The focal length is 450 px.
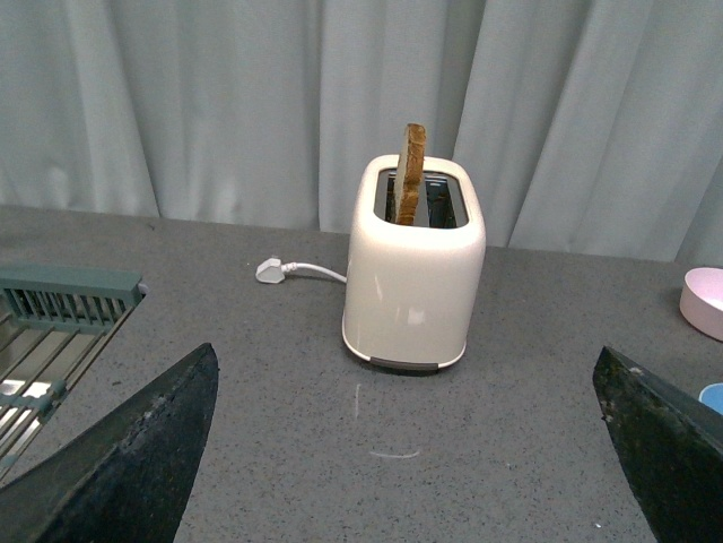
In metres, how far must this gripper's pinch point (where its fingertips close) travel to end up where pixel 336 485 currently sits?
0.316

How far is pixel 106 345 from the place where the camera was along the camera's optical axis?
498mm

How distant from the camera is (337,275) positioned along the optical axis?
0.610m

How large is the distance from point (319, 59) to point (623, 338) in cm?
53.7

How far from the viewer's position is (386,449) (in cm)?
40.6

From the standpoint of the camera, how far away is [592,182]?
64.6cm

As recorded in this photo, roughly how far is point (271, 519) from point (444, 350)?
224 millimetres

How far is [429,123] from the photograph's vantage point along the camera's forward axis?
2.078ft

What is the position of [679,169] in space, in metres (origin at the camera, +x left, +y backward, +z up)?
(-0.448, -0.628, 0.153)

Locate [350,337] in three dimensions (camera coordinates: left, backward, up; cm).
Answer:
(1.0, -47.5, -6.2)

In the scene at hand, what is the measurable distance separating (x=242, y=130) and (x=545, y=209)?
46.8 cm

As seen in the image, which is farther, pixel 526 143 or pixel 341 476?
pixel 526 143

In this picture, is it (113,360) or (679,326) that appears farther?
(679,326)

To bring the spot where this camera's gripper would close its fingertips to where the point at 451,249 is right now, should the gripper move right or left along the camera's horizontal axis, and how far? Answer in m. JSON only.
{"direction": "right", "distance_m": 0.069}

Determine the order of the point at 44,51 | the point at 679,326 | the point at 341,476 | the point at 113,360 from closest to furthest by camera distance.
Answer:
the point at 341,476 → the point at 113,360 → the point at 679,326 → the point at 44,51

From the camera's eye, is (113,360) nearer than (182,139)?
Yes

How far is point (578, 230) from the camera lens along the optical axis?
2.285ft

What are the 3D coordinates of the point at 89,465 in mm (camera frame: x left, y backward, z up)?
(39, -64, -27)

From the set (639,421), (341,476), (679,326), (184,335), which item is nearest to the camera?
(639,421)

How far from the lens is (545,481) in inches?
15.24

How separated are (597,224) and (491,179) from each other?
0.600 feet

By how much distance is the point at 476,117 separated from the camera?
0.611 m

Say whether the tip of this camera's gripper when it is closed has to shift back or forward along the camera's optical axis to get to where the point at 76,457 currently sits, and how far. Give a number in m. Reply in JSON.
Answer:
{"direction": "back", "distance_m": 0.036}

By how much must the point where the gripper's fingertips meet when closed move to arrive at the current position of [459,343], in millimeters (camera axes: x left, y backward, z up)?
(-92, -367, -49)

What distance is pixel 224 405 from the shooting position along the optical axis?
436 mm

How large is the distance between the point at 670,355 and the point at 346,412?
39.2 centimetres

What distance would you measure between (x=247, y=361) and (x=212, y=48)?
42.9cm
